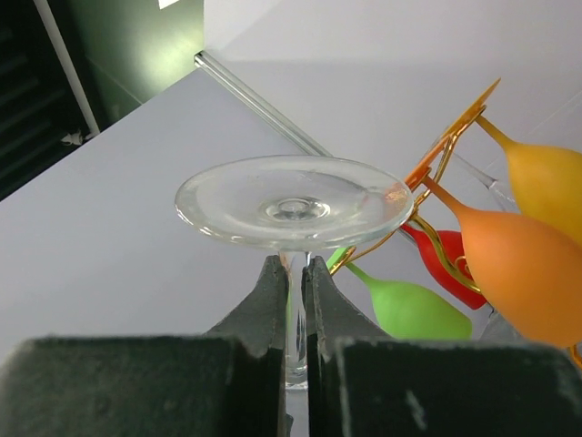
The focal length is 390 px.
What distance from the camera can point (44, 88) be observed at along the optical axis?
207.3 cm

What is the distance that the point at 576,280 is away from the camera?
0.881ft

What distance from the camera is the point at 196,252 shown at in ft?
2.76

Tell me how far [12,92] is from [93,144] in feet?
4.80

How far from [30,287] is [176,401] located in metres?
0.88

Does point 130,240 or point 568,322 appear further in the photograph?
point 130,240

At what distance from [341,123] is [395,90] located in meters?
0.17

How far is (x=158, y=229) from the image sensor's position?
2.770 ft

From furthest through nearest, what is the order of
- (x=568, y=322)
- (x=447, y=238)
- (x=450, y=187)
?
(x=450, y=187), (x=447, y=238), (x=568, y=322)

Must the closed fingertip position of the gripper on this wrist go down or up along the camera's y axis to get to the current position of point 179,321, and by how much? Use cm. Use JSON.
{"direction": "down", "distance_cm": 18.6}

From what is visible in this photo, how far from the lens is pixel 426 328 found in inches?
16.38

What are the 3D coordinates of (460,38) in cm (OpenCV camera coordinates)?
(25.3, -26.7, 57.4)

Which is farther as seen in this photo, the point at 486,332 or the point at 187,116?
the point at 187,116

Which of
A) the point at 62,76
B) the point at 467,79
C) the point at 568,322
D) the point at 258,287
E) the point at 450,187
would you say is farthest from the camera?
the point at 62,76

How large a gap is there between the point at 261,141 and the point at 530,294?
2.560ft

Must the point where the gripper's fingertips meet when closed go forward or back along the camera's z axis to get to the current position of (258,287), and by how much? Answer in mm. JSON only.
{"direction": "back", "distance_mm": 39}

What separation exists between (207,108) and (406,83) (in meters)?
0.51

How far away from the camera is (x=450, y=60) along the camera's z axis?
608 millimetres

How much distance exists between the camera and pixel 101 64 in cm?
187.7

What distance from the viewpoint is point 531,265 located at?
27.7 cm

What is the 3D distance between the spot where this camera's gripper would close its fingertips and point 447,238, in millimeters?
383

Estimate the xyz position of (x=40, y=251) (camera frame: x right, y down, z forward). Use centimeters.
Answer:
(-49.3, 6.5, 78.4)

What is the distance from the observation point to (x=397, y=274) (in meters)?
0.90

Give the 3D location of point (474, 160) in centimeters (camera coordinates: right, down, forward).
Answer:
(33.1, -10.4, 69.7)

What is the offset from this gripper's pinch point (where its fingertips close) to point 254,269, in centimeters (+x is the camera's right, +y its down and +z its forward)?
(-8.1, 9.1, 69.9)

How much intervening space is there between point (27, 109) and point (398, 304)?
2.31m

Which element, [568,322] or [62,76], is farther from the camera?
[62,76]
